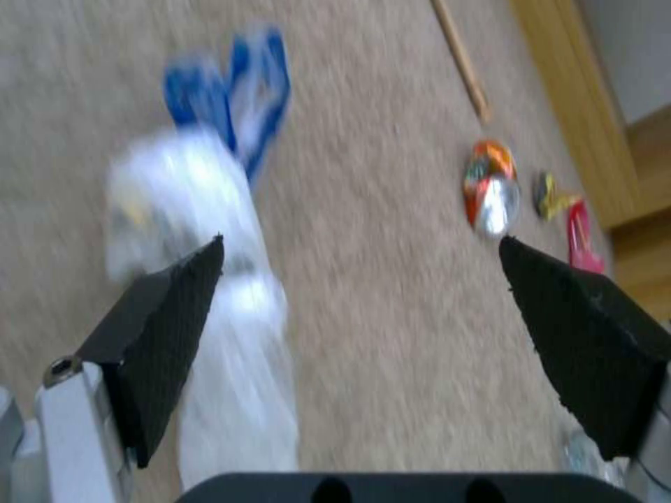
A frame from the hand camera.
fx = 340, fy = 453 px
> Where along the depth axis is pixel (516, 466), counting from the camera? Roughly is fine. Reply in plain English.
Pixel (516, 466) appears at a camera distance of 13 in.
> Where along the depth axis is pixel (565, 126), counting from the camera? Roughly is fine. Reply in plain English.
Pixel (565, 126) appears at a camera distance of 31 in.
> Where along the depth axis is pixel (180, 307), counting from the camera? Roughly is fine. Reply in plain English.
Pixel (180, 307) appears at a camera distance of 3 in.
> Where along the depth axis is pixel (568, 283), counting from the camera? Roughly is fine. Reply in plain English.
Pixel (568, 283) appears at a camera distance of 4 in.
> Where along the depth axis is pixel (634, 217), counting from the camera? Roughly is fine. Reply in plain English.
Pixel (634, 217) appears at a camera distance of 32 in.
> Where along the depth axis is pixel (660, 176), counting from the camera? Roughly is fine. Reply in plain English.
Pixel (660, 176) appears at a camera distance of 29 in.
